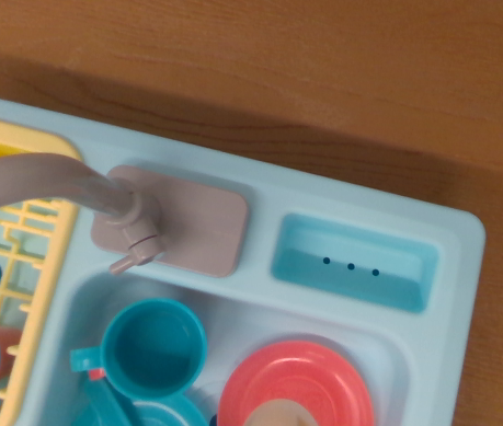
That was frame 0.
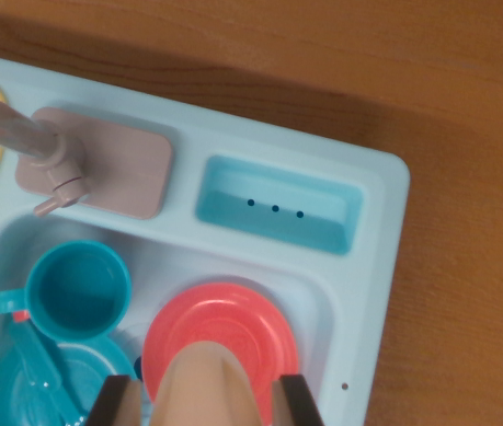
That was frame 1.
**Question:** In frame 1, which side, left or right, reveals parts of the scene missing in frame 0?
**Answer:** Right.

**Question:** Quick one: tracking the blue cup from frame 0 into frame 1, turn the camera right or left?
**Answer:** Left.

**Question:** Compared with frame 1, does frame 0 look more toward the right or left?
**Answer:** Left.

